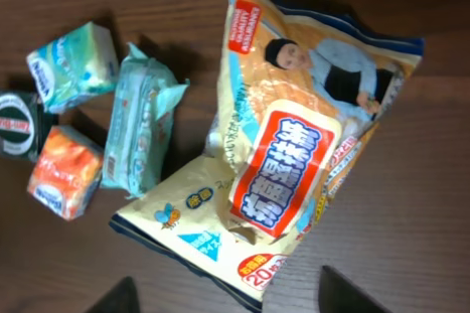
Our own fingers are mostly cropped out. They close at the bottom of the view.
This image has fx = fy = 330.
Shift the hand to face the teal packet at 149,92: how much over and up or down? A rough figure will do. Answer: Left: 0.05 m / up: 0.03 m
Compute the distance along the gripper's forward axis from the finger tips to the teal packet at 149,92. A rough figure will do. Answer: 0.16 m
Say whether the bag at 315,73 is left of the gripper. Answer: No
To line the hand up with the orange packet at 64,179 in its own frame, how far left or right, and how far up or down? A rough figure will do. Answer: Left: 0.14 m / down: 0.05 m
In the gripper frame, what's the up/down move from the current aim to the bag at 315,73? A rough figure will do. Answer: Up: 0.05 m
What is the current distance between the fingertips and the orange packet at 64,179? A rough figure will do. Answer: 0.24 m
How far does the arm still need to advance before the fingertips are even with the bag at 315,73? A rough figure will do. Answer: 0.12 m
